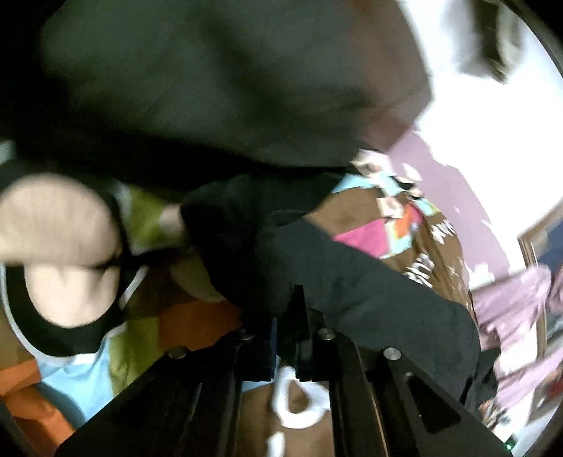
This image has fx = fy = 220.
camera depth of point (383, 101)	616 mm
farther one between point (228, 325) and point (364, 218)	point (364, 218)
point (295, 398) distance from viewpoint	133 mm
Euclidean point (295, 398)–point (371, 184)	406 mm
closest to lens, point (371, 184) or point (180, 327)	point (180, 327)
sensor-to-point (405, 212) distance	568 mm
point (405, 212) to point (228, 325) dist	600 mm
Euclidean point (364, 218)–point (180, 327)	304 mm
